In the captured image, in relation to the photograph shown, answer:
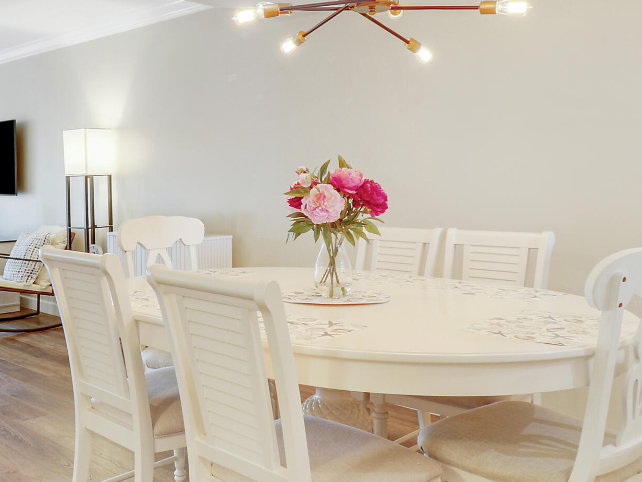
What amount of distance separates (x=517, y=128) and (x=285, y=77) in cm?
145

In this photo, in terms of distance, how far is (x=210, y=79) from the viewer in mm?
4754

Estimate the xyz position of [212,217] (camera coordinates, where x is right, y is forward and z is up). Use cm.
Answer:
(-74, 482, 16)

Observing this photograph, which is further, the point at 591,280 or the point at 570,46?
the point at 570,46

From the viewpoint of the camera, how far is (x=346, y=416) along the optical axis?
337 cm

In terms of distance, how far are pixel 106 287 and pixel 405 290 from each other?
1.12 meters

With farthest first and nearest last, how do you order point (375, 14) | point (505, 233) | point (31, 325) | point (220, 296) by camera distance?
point (31, 325) > point (375, 14) > point (505, 233) > point (220, 296)

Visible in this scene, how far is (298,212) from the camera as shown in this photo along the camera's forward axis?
240cm

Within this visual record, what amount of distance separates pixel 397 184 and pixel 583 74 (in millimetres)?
1024

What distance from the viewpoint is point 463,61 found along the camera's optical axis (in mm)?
3652

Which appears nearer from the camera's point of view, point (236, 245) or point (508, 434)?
point (508, 434)

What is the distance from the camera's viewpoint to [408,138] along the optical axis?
388cm

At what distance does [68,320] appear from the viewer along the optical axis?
2.21m

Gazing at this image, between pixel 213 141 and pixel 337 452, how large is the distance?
127 inches

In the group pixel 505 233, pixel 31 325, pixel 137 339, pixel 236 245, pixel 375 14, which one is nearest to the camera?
pixel 137 339

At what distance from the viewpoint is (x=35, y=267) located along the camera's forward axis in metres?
5.49

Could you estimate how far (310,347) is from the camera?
172 cm

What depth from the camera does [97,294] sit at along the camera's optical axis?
2.01m

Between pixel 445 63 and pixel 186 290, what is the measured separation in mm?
2474

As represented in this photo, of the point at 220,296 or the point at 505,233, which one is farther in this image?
the point at 505,233

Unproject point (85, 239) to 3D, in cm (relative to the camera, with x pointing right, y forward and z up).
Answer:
(-185, 547, 1)

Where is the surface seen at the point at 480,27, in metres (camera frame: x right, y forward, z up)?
(0.72, 3.59, 1.01)

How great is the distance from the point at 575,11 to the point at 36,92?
4.62 metres
